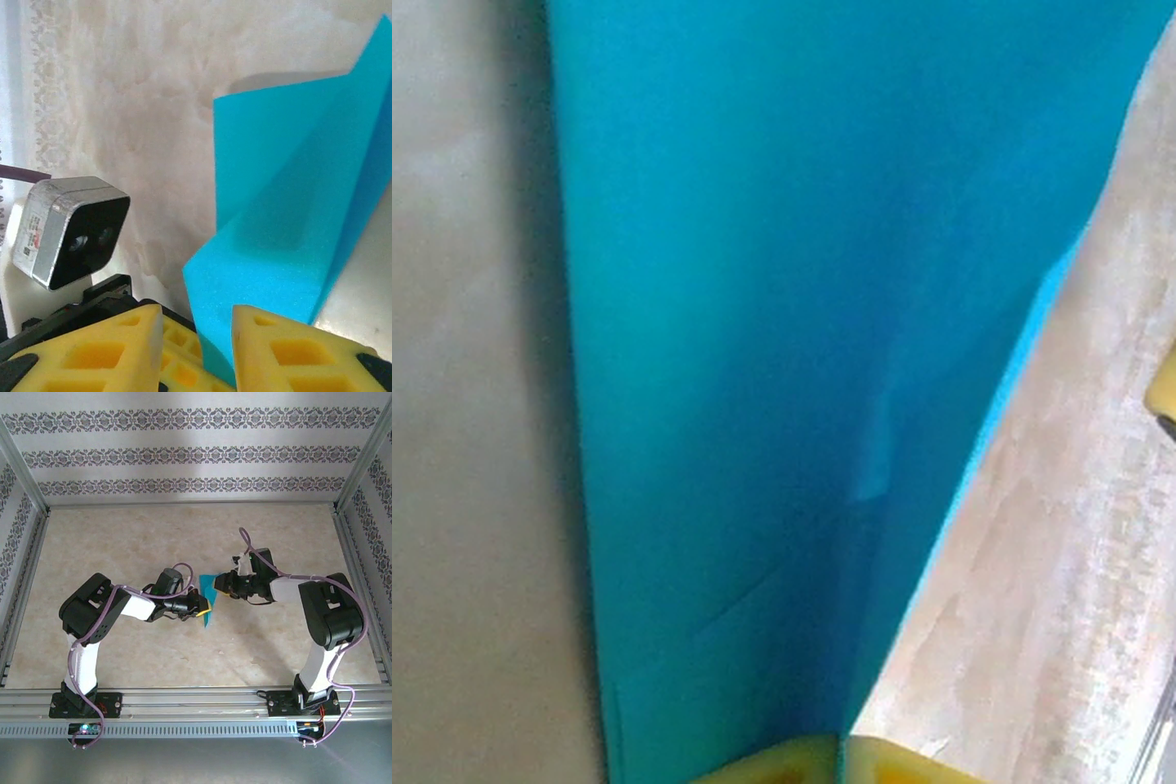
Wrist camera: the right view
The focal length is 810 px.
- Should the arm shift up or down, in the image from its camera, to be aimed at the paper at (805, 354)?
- Up.
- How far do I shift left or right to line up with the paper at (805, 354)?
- 0.3 centimetres to the left.
